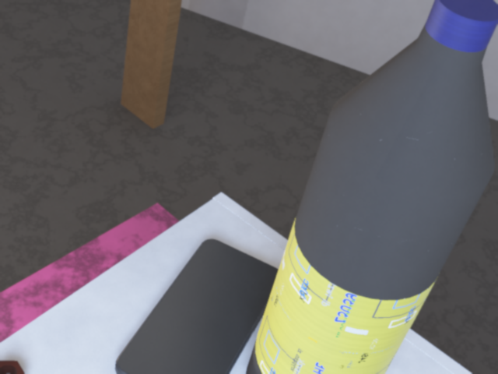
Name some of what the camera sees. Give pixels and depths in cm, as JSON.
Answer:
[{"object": "phone", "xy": [202, 315], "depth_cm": 57.1}]

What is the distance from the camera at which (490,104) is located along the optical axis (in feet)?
10.241

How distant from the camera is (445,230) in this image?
0.386 meters

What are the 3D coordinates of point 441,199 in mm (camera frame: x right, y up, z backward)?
(92, -6, -367)

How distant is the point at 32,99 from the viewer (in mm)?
2686

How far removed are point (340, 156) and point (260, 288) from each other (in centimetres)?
24.3

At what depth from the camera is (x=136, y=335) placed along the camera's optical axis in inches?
21.51

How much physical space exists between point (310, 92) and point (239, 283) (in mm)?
2497

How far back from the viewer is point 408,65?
0.359 m

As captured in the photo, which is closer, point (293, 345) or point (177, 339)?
point (293, 345)

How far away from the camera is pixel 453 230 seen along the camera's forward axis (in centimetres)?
39.1

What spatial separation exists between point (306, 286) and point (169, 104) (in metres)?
2.430

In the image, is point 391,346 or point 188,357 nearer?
point 391,346

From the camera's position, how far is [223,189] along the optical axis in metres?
2.534

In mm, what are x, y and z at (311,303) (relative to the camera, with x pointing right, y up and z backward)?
(35, -66, -436)

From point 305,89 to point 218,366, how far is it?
8.453 ft

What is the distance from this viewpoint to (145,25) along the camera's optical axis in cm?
248.3

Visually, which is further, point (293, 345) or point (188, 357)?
point (188, 357)
